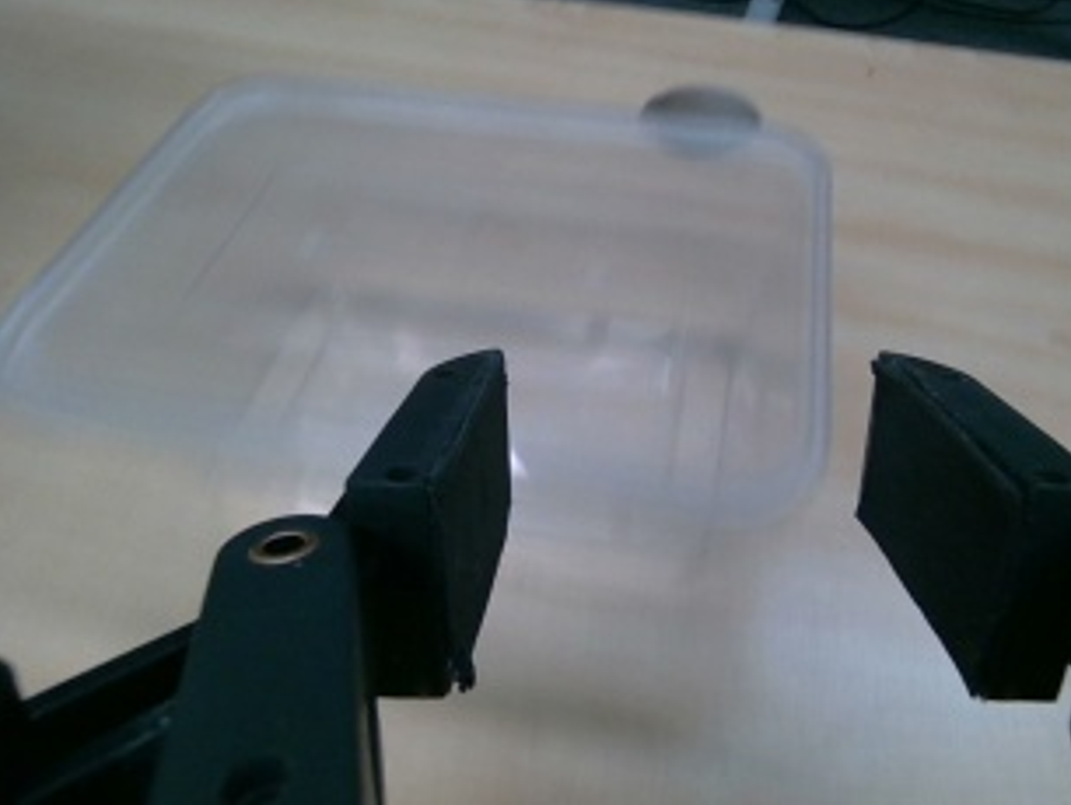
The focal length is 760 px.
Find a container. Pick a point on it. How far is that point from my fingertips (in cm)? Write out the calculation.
Where the fingertips would meet: pixel (685, 428), depth ≈ 11.2 cm
Container: pixel (411, 288), depth ≈ 25.1 cm
Ahead = object depth - fingertip depth = 25.1 - 11.2 = 13.9 cm
Right of the fingertips ≈ -7.9 cm
Down from the fingertips ≈ -3.8 cm
Straight-line distance = sqrt(ahead^2 + right^2 + down^2) = sqrt(13.9^2 + (-7.9)^2 + (-3.8)^2) = 16.4 cm
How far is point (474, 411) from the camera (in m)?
0.088
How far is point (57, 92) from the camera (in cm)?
32.1
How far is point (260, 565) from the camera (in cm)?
6.6
